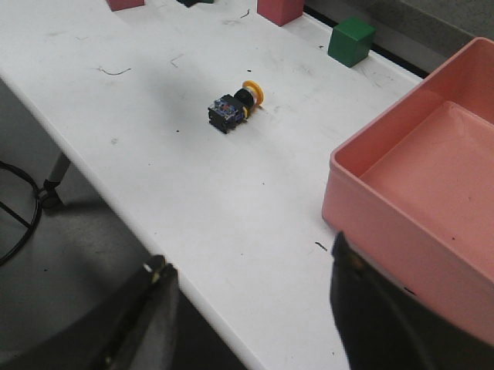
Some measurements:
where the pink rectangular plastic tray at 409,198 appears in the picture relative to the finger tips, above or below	above
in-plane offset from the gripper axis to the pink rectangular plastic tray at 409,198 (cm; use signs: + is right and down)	19, 11
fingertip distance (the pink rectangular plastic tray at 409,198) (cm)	39
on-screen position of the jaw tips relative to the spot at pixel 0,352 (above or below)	above
